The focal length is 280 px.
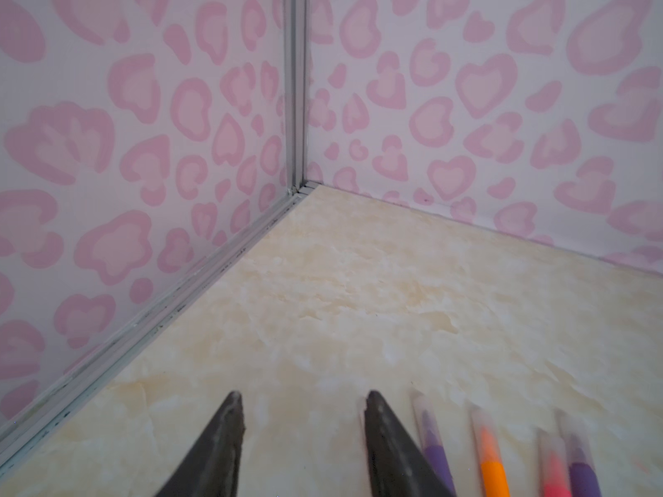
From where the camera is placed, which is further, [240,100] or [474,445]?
[240,100]

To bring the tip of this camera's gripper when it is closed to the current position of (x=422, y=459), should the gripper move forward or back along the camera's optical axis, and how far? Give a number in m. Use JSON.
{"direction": "back", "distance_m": 0.024}

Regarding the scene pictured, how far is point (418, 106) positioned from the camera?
46.9 centimetres

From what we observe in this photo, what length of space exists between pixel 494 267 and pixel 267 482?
1.216ft

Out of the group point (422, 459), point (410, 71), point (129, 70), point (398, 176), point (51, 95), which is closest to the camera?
point (422, 459)

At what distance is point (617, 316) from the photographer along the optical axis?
366mm

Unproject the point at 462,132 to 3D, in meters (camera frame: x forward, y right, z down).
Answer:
(0.464, 0.203, -0.171)

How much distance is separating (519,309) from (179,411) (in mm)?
384

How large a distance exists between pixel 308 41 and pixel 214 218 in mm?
327

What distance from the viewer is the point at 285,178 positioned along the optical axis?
1.948 ft

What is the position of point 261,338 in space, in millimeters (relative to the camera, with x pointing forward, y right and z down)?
(294, -77, 90)

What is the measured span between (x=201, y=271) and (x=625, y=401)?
507 millimetres

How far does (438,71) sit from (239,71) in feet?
0.97

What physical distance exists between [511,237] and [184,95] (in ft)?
1.68

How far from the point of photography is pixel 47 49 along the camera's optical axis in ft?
0.67

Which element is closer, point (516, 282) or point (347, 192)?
point (516, 282)

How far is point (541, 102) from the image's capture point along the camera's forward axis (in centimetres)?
41.2

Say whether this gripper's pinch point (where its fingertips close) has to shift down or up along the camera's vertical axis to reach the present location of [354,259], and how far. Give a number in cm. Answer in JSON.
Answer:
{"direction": "up", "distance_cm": 3.6}

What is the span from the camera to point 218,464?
0.07 m

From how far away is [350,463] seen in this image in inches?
8.68

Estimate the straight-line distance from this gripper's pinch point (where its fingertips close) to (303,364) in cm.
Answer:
19.4

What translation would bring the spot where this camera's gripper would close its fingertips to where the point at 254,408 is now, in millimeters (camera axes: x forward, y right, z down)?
(148, -59, 82)

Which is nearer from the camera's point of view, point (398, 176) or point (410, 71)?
point (410, 71)

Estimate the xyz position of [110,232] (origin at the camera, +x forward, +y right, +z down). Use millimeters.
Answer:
(292, -253, -17)

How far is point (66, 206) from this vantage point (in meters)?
0.25

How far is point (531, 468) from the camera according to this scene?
0.769 ft

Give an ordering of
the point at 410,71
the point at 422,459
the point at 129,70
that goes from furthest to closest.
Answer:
1. the point at 410,71
2. the point at 129,70
3. the point at 422,459
